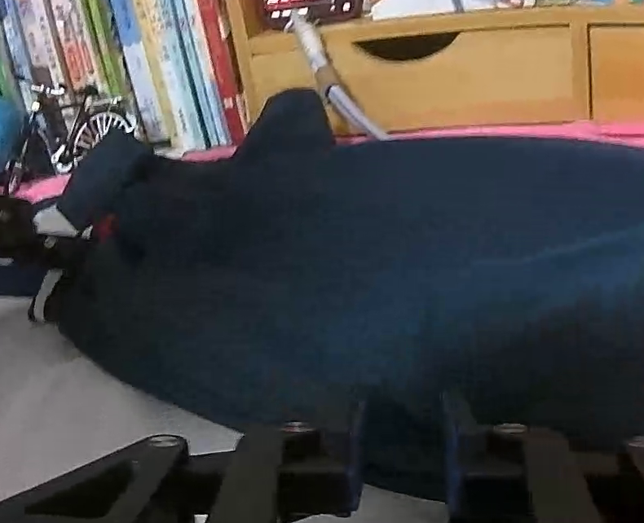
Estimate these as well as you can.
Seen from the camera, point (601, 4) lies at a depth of 36.0 centimetres.
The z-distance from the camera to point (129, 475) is 8.4 centimetres.
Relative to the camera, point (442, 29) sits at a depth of 39.4 centimetres.
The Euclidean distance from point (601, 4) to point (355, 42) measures 17.5 centimetres.
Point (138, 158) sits 40.4 centimetres from the camera.
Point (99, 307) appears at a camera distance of 26.6 centimetres.
